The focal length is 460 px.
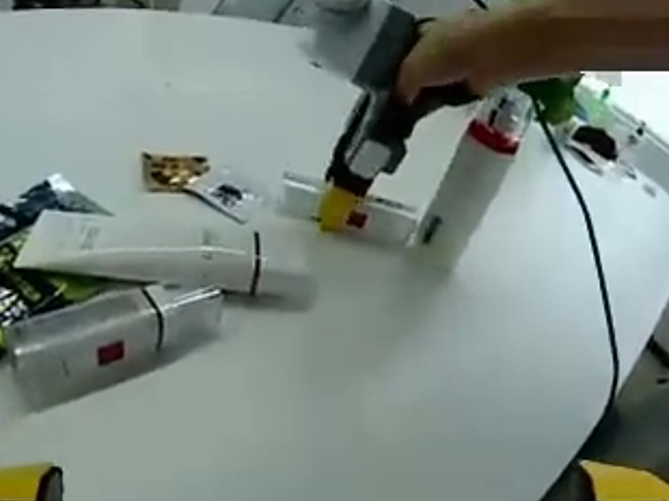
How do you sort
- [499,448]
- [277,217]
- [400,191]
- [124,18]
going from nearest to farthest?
[499,448]
[277,217]
[400,191]
[124,18]

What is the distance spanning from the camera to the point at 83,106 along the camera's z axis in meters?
0.442

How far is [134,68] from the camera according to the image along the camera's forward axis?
58.0 cm

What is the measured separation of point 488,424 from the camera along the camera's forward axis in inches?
10.68

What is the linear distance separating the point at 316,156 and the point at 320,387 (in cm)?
31.4

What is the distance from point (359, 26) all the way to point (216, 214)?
0.183 metres

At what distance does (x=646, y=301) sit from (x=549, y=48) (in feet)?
1.490

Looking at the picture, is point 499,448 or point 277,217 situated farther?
point 277,217

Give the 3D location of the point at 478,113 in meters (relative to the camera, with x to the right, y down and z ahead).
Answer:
(0.116, -0.111, 0.346)

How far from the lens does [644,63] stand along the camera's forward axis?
0.228 m

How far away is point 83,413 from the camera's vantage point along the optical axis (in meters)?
0.190

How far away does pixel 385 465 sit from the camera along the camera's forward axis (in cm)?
22.6

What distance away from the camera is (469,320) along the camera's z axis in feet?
1.162

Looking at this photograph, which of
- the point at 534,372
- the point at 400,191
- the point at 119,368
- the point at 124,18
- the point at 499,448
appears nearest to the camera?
the point at 119,368

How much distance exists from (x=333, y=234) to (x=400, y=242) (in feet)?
0.220

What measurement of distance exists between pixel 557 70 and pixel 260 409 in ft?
0.906

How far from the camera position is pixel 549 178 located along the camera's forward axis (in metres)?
0.816

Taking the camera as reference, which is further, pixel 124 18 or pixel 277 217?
pixel 124 18

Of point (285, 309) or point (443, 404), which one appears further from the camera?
point (285, 309)

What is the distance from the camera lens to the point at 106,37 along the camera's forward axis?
680mm

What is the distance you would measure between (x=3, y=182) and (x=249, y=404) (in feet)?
0.894

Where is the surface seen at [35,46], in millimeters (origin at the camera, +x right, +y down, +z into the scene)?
(-480, -338, 570)

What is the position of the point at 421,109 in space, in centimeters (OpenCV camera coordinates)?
(6.2, -9.9, 30.6)
